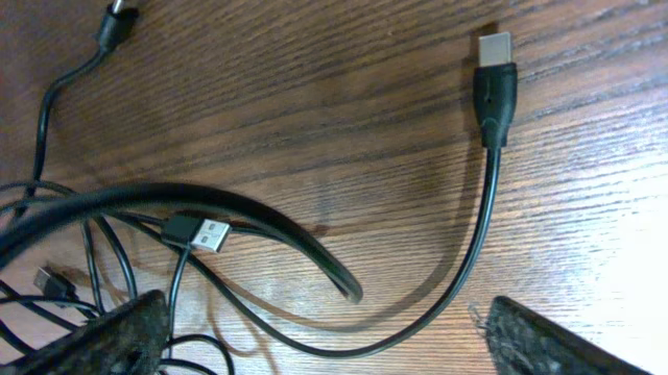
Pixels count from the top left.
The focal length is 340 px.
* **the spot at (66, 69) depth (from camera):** 0.142m
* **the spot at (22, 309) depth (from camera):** 0.252m
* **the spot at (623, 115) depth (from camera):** 0.086m
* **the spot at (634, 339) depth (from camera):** 0.108m
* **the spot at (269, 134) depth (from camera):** 0.122m
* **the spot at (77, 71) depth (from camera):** 0.137m
